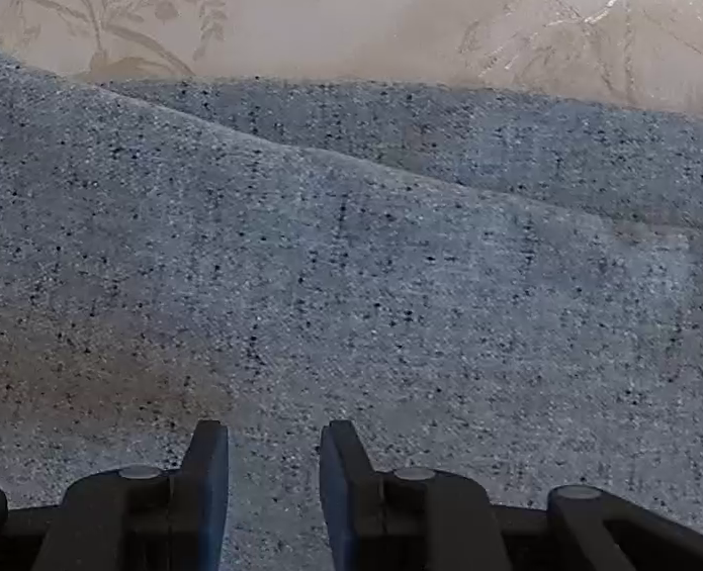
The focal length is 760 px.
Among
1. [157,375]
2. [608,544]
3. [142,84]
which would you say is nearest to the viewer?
[608,544]

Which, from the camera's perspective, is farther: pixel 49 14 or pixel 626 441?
pixel 49 14

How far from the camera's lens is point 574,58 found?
0.250 meters

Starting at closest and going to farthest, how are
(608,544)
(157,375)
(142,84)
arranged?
(608,544) < (157,375) < (142,84)

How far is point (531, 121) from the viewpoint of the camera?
0.239m

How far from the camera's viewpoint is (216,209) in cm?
21.4

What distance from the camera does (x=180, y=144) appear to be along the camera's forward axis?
0.704ft

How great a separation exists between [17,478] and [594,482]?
0.163 meters

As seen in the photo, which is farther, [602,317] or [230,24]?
[230,24]

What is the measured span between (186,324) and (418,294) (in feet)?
0.218

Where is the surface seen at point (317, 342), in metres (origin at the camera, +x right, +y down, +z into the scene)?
(-0.010, 0.016, 0.211)

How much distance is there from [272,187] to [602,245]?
3.99 inches

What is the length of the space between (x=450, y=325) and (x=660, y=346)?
0.065 metres

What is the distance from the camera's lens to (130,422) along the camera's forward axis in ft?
0.657

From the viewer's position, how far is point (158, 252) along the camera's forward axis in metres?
0.210

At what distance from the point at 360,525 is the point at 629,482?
0.418ft

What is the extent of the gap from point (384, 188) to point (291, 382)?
0.207 ft

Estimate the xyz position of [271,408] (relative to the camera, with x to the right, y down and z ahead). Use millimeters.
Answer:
(-22, 34, 206)

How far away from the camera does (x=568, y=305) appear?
21.8 cm

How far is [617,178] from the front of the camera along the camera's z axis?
0.233 meters

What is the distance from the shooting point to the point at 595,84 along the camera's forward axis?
9.68 inches

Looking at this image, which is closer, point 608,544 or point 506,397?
point 608,544

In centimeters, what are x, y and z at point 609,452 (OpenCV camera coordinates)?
(7.5, 4.8, 20.4)
